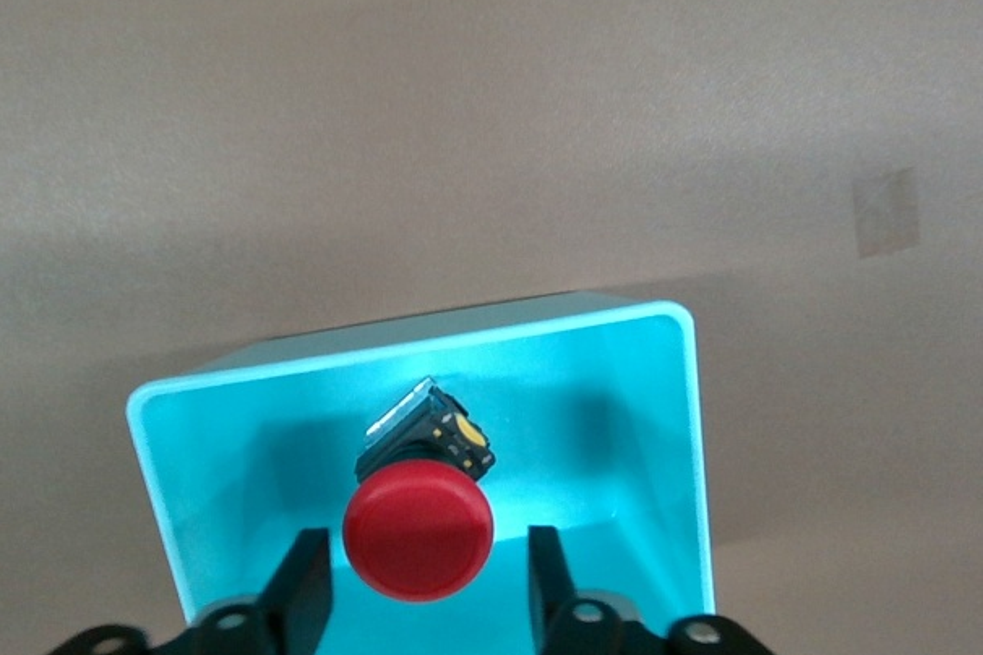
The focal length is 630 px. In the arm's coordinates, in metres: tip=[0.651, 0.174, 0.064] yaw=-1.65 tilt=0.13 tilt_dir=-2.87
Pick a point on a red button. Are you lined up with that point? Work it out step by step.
Red button: pixel (417, 537)
Spot straight below the gripper: (429, 560)
Gap right in the image ≈ -0.002 m
Gap up in the image ≈ 0.011 m
Image right, in the arm's axes = (cos(yaw), sin(yaw)) = (cos(-1.65), sin(-1.65)) = (-0.079, -0.997)
Image up, in the arm's axes = (-sin(yaw), cos(yaw)) = (0.997, -0.079)
Move = gap right × image right + gap up × image up = -0.002 × (-0.079, -0.997) + 0.011 × (0.997, -0.079) = (0.011, 0.001) m
Goal = tip + move = (0.651, 0.174) + (0.011, 0.001) = (0.662, 0.175) m
Distance to move = √(0.011² + 0.001²) = 0.011 m
Lined up (within 0.02 m)? 0.011 < 0.02, so yes
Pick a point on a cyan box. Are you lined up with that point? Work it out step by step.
Cyan box: pixel (657, 448)
Spot straight below the gripper: (429, 560)
Gap right in the image ≈ 0.070 m
Gap up in the image ≈ 0.018 m
Image right, in the arm's axes = (cos(yaw), sin(yaw)) = (cos(-1.65), sin(-1.65)) = (-0.079, -0.997)
Image up, in the arm's axes = (-sin(yaw), cos(yaw)) = (0.997, -0.079)
Move = gap right × image right + gap up × image up = 0.070 × (-0.079, -0.997) + 0.018 × (0.997, -0.079) = (0.012, -0.071) m
Goal = tip + move = (0.651, 0.174) + (0.012, -0.071) = (0.663, 0.103) m
Distance to move = √(0.012² + (-0.071)²) = 0.072 m
Lined up (within 0.02 m)? 0.072 ≥ 0.02, so no
